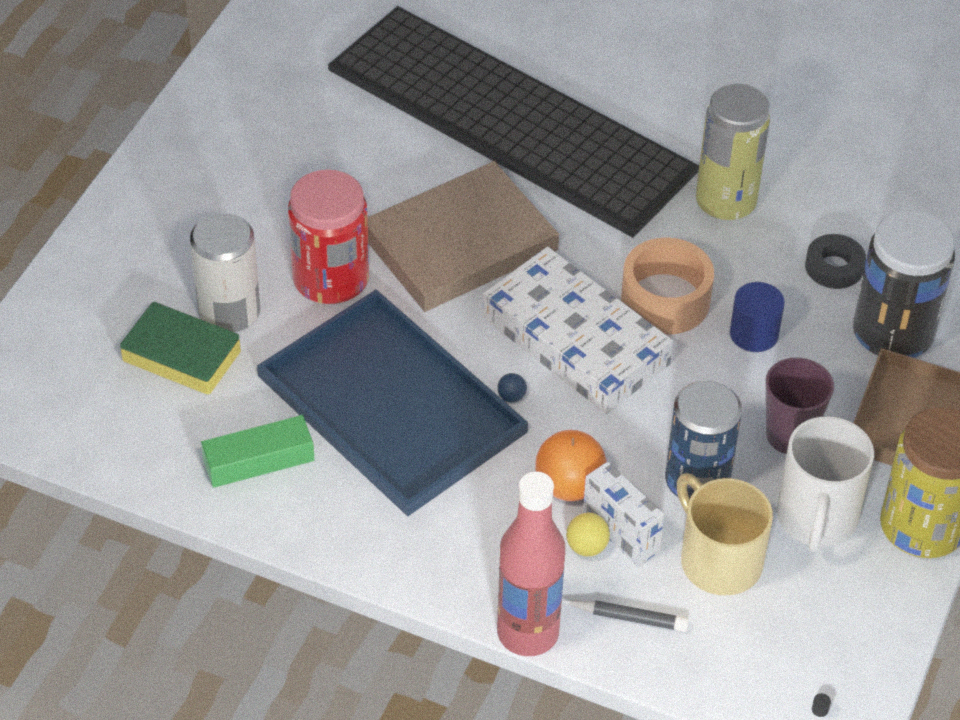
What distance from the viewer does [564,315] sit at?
242.5 centimetres

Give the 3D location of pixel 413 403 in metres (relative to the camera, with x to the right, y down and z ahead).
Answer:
(-0.069, 0.045, 2.394)

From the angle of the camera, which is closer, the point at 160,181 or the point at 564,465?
the point at 564,465

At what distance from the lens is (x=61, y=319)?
2.464 m

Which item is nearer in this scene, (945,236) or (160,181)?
(945,236)

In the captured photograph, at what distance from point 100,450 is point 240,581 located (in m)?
0.834

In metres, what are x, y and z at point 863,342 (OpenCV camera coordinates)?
(0.404, -0.018, 2.445)

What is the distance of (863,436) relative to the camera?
2251 millimetres

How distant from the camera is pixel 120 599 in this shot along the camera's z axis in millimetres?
3136

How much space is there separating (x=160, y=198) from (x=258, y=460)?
1.339 feet

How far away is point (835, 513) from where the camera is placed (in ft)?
7.376

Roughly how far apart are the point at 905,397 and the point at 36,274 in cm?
93.4

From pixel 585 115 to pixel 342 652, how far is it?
0.854 metres

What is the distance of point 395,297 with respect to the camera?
98.09 inches

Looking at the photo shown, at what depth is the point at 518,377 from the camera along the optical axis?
238.5 centimetres

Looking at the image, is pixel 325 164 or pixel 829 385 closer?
pixel 829 385

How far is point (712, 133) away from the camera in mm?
2482
